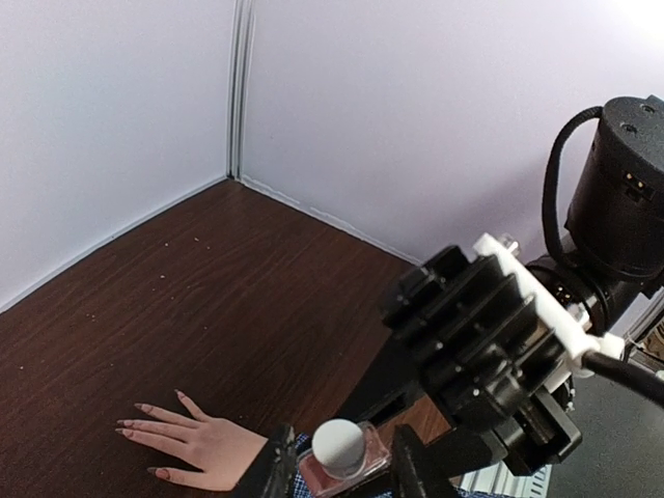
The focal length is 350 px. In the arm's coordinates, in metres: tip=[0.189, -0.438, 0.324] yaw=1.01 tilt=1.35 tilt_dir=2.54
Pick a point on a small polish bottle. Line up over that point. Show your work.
Small polish bottle: at (349, 451)
Where the gripper would land: (345, 440)
Gap right in the picture ≈ 0.002 m
Gap up in the picture ≈ -0.003 m
Picture right, in the arm's axes = (cos(yaw), sin(yaw)) = (cos(1.01), sin(1.01)) = (0.532, 0.847)
Picture up, in the arm's axes = (-sin(yaw), cos(yaw)) = (-0.847, 0.532)
Move = gap right × picture right + gap up × picture up = 0.002 × (0.532, 0.847) + (-0.003) × (-0.847, 0.532) = (0.004, 0.000) m
Target = tip + move = (0.189, -0.438) + (0.004, 0.000) = (0.193, -0.438) m
Distance to move = √(0.004² + 0.000²) = 0.004 m
Already lined up (within 0.02 m)? 0.004 < 0.02, so yes
